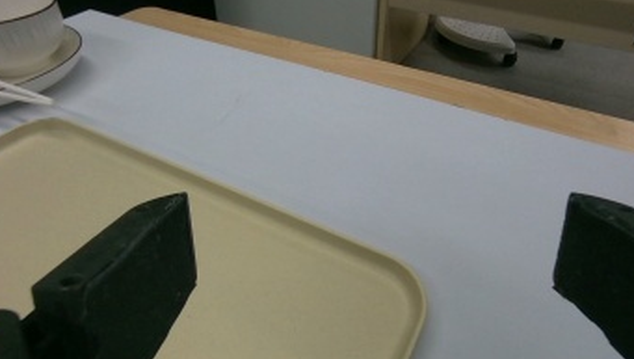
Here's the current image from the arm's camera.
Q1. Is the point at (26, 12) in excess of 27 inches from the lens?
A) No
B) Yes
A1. A) No

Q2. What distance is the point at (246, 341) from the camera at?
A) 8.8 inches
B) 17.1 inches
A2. A) 8.8 inches

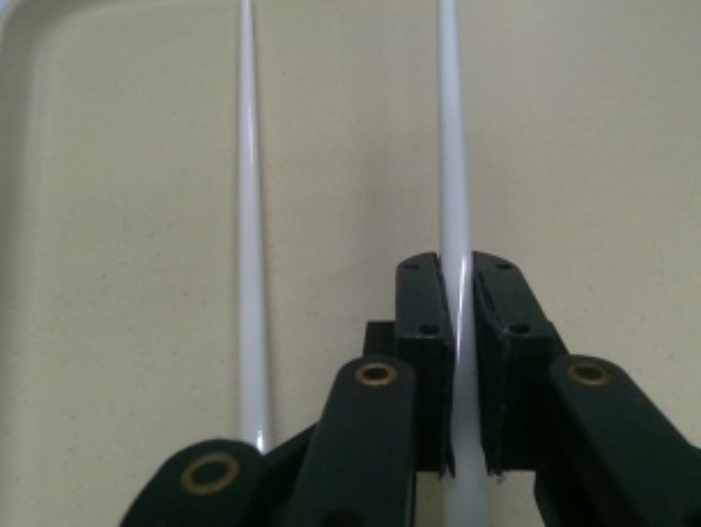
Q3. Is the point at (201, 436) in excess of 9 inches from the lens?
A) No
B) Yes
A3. A) No

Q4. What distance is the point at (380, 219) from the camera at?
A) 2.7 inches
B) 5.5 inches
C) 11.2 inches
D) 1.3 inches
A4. B) 5.5 inches

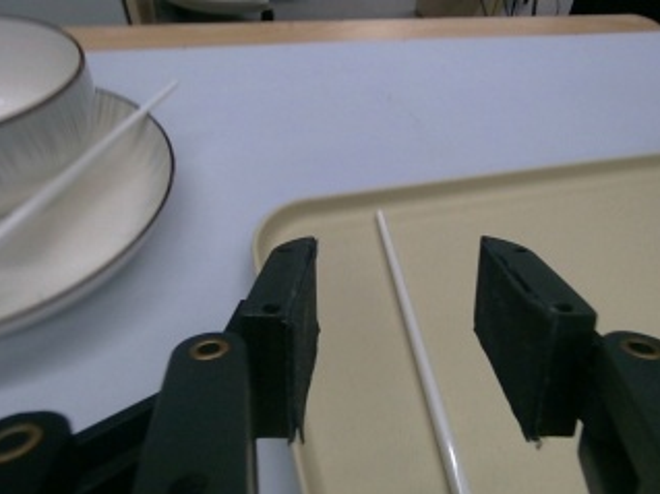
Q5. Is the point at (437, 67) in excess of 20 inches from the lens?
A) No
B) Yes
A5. A) No

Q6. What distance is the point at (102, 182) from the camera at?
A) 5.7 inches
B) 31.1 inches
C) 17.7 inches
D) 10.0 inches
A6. D) 10.0 inches

